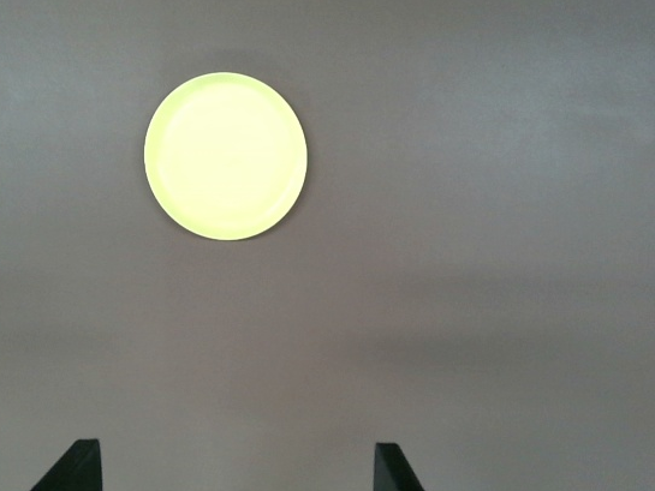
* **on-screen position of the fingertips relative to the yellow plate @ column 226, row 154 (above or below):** below
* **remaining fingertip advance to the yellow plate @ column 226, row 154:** 40cm
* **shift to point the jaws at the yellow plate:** 4cm left / 17cm up
